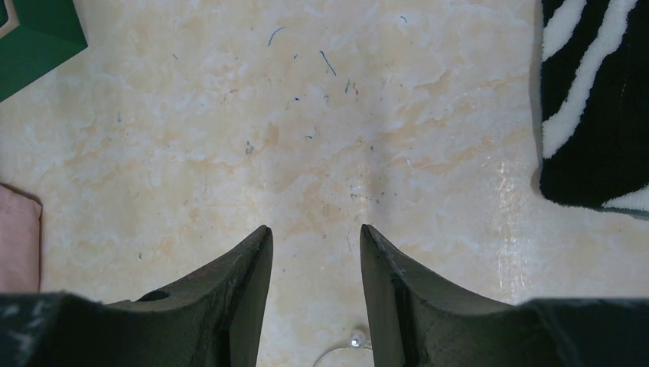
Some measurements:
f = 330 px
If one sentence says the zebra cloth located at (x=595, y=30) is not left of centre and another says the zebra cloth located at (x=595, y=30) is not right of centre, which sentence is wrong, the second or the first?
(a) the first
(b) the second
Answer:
(b) the second
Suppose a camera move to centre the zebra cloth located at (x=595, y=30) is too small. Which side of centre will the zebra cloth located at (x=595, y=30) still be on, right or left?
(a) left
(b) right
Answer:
(b) right
